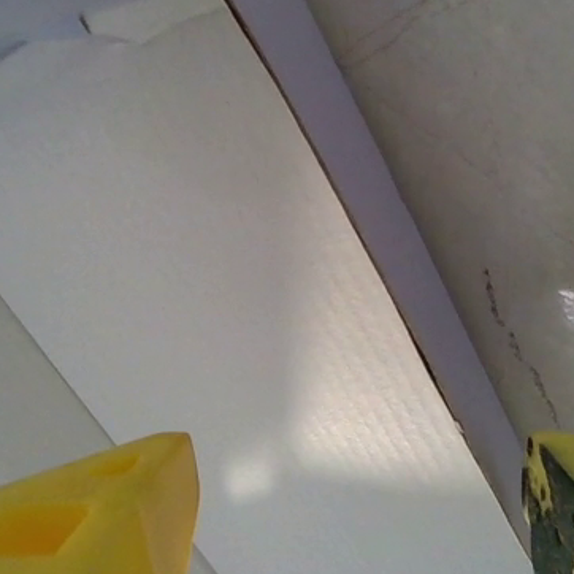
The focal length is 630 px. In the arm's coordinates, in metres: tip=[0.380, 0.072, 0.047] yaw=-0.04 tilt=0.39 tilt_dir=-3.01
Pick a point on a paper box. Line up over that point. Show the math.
Paper box: pixel (110, 94)
Spot straight below the gripper: (423, 326)
Gap right in the picture ≈ -0.064 m
Gap up in the picture ≈ 0.040 m
Picture right, in the arm's axes = (cos(yaw), sin(yaw)) = (cos(-0.04), sin(-0.04)) = (0.999, -0.040)
Picture up, in the arm's axes = (-sin(yaw), cos(yaw)) = (0.040, 0.999)
Move = gap right × picture right + gap up × picture up = -0.064 × (0.999, -0.040) + 0.040 × (0.040, 0.999) = (-0.062, 0.043) m
New position = tip + move = (0.380, 0.072) + (-0.062, 0.043) = (0.318, 0.115) m
Distance to move = √((-0.062)² + 0.043²) = 0.075 m
Lined up before moving (within 0.02 m)? 0.075 ≥ 0.02, so no
